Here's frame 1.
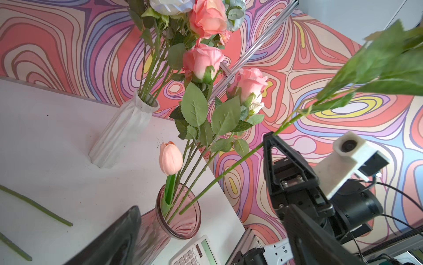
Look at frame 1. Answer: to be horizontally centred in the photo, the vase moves right.
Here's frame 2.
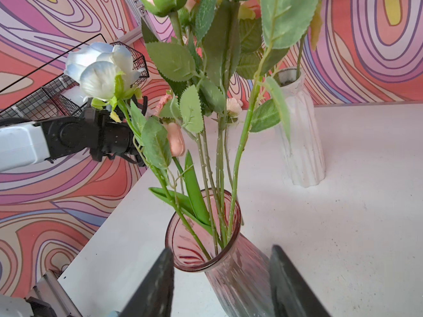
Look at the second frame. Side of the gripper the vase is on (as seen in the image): right
